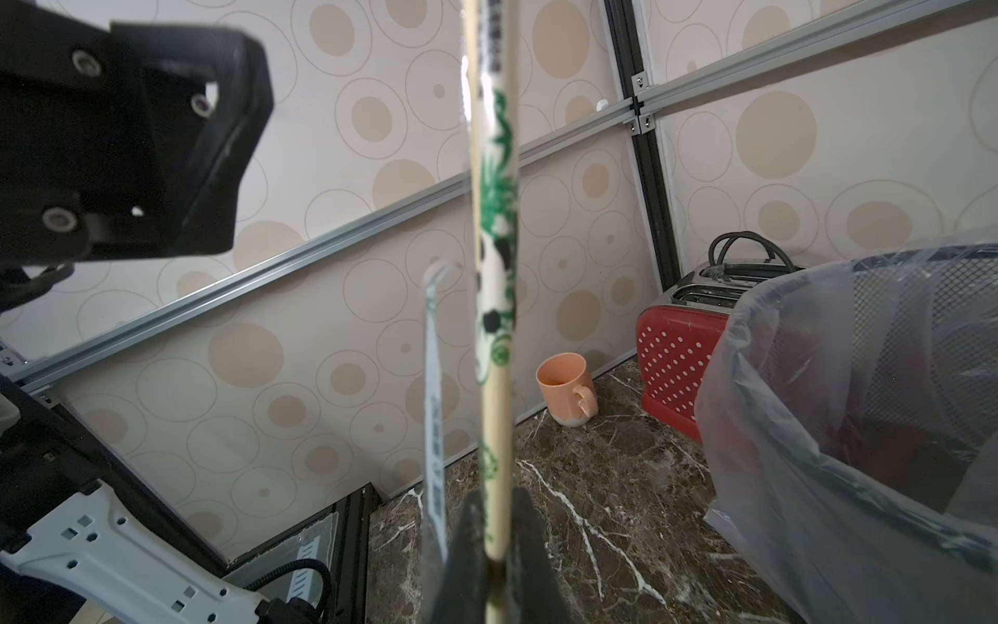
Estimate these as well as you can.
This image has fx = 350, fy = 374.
For the orange cup, the width is 0.081 meters.
